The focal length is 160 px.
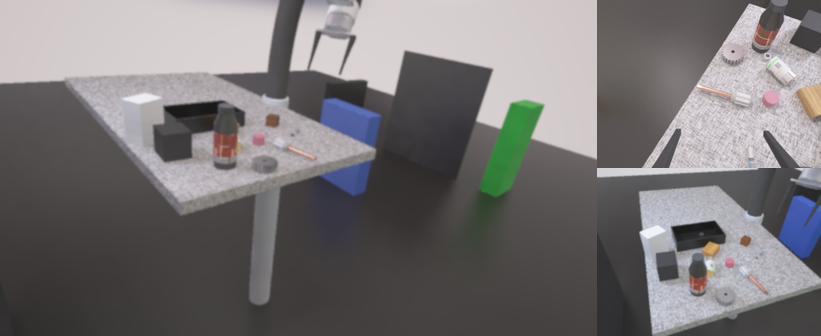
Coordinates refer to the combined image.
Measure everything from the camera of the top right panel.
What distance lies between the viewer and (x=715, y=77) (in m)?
0.368

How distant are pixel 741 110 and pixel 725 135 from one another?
0.063 m

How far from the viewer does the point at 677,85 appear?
1351 mm

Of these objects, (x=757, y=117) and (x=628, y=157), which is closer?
(x=757, y=117)

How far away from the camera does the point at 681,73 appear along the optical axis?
1405 millimetres

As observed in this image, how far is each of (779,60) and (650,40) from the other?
1490 mm

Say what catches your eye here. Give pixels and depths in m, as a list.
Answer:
- block (810, 99): 0.313 m
- bottle (768, 25): 0.315 m
- cap (770, 98): 0.320 m
- gear (732, 53): 0.372 m
- screwdriver (733, 96): 0.322 m
- nut (768, 55): 0.386 m

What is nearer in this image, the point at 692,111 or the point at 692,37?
the point at 692,111

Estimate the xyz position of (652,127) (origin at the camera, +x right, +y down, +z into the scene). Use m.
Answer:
(-0.436, 0.337, 1.204)

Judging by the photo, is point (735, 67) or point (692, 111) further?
point (735, 67)

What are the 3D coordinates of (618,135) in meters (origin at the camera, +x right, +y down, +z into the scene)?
(-0.680, 0.392, 1.185)

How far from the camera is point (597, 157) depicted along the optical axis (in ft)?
3.691

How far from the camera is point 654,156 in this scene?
0.979ft

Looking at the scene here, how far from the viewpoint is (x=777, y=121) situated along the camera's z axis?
12.60 inches

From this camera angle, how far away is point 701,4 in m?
1.783

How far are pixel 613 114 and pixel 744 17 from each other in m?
1.266

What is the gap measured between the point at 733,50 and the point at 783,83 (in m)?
0.135

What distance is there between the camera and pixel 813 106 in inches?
12.10
